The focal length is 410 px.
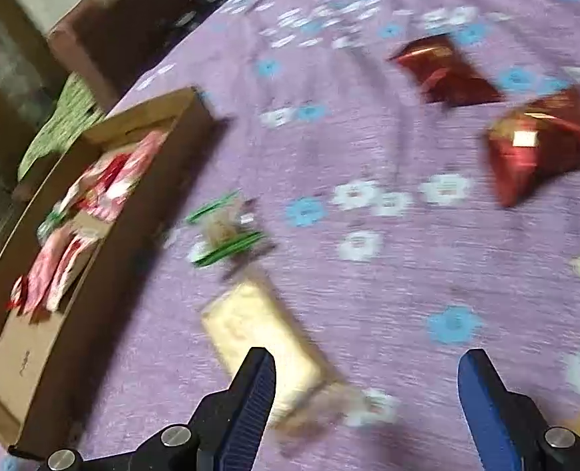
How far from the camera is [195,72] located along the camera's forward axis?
1.482 feet

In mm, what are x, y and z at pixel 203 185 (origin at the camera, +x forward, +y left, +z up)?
(297, 64, 36)

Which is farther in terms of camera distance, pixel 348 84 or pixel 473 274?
pixel 348 84

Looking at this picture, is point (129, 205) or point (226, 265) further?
point (129, 205)

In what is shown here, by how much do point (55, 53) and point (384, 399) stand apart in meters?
1.594

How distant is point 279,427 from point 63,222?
33.0 cm

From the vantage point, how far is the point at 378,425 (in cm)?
14.3

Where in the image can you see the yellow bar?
(265, 343)

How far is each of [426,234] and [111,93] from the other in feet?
4.719

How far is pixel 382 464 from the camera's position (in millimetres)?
132

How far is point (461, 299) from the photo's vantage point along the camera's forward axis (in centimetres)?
15.7

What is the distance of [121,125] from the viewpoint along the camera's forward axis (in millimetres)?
398

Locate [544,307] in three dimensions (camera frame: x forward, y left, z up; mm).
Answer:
(137, -99, -28)

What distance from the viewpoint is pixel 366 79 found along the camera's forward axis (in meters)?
0.280

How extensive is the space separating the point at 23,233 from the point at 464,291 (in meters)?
0.421

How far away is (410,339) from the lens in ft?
0.518

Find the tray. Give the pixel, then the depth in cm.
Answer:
(38, 343), 28.2 cm

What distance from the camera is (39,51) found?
2655mm

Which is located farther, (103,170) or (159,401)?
(103,170)
